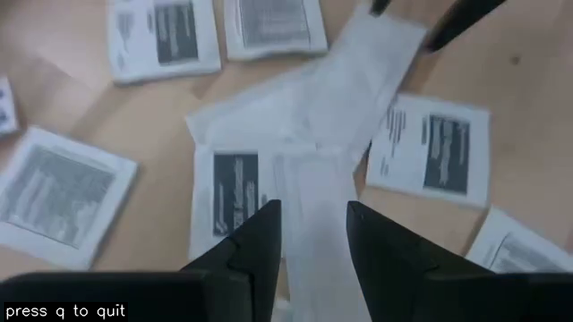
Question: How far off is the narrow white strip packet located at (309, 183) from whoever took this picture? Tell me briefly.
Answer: That's 0.131 m.

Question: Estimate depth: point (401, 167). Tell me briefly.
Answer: 0.134 m or so.

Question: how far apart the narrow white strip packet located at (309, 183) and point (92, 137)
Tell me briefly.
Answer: Best guess: 0.104 m.

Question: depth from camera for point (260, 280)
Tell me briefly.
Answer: Roughly 0.067 m.

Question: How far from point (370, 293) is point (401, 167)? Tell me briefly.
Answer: It comes to 0.068 m.

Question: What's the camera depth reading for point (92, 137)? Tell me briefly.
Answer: I'd estimate 0.135 m.

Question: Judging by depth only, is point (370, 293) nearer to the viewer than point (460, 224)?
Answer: Yes

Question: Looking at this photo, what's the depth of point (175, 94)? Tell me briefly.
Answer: Its depth is about 0.142 m.

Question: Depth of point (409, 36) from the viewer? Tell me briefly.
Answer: Around 0.153 m.

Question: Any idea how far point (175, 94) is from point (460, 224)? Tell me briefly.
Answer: Straight line: 0.146 m.

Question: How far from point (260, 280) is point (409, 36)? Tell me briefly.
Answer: Roughly 0.145 m.

